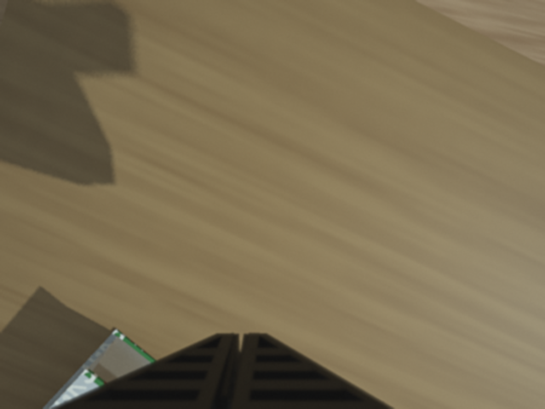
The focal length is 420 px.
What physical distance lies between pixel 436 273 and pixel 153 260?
3.75 inches

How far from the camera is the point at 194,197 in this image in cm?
13.7

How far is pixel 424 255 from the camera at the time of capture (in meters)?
0.139

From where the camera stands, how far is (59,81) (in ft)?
0.426

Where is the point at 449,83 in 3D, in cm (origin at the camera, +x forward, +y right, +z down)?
(12.7, 5.3, -3.6)

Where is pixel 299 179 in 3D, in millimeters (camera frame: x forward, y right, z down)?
(135, 9, -8)

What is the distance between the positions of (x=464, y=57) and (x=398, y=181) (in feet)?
0.136

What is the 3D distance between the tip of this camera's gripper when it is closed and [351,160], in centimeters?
6.9

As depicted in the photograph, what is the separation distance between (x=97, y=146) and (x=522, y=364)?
16.2 centimetres

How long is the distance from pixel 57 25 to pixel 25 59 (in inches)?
0.58

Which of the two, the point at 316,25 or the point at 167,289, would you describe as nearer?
the point at 316,25

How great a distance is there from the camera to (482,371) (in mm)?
149

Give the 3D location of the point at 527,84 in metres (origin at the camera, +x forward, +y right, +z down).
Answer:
(0.126, 0.077, -0.036)

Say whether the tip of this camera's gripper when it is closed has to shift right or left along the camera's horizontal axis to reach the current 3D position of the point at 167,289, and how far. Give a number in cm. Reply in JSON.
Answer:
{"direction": "left", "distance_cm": 2.9}

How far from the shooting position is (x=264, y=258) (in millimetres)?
141

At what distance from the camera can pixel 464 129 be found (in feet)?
0.426

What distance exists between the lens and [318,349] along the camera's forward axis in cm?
14.8

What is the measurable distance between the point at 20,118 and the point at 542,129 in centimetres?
16.3

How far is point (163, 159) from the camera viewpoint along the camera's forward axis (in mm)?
134

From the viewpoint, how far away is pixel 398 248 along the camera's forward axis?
139 millimetres

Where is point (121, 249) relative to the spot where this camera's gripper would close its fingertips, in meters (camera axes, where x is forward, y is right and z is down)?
(0.048, -0.044, -0.019)

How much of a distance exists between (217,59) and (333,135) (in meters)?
0.042
